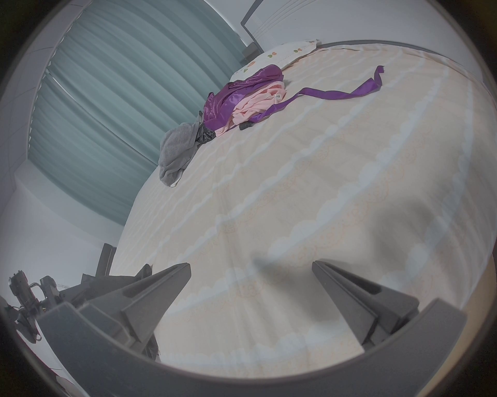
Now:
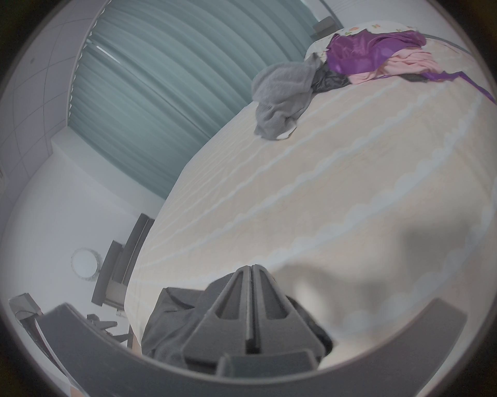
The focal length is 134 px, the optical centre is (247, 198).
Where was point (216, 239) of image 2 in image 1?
[143, 249]
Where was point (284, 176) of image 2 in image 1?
[165, 213]
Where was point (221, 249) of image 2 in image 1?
[144, 253]
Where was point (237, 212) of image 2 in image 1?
[150, 233]
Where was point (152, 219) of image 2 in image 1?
[115, 248]
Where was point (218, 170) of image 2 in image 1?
[150, 205]
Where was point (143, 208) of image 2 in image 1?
[105, 238]
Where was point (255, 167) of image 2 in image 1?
[160, 206]
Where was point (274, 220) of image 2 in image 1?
[157, 236]
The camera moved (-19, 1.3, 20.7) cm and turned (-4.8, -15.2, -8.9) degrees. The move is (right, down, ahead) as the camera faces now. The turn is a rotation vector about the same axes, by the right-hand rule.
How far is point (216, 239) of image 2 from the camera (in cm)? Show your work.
Same point in image 1: (143, 249)
Lens distortion: too large to triangulate
Depth by eye ≈ 21.7 cm
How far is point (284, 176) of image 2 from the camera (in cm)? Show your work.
Same point in image 1: (165, 213)
Lens distortion: too large to triangulate
Depth by eye ≈ 18.8 cm
